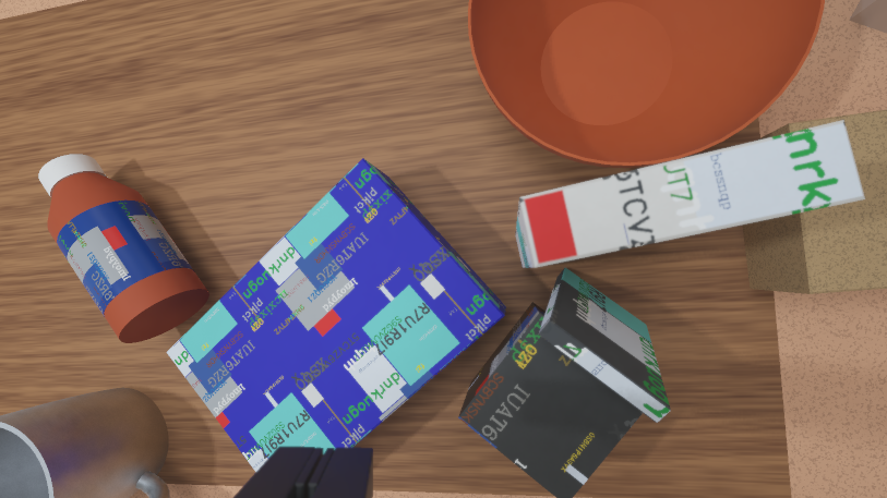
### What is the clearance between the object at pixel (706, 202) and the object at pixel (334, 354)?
About 0.8 inches.

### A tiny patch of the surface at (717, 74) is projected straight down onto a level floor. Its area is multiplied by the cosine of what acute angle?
About 53 deg.

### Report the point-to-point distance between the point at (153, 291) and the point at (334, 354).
About 4.1 inches.

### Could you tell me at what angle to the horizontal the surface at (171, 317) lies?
About 90 deg.

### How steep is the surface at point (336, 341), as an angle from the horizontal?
About 0 deg.

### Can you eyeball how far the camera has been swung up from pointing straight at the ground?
About 9 deg.

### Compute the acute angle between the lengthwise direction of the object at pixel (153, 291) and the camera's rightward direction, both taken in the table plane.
About 51 deg.

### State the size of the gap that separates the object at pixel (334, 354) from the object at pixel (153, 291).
About 0.9 inches.

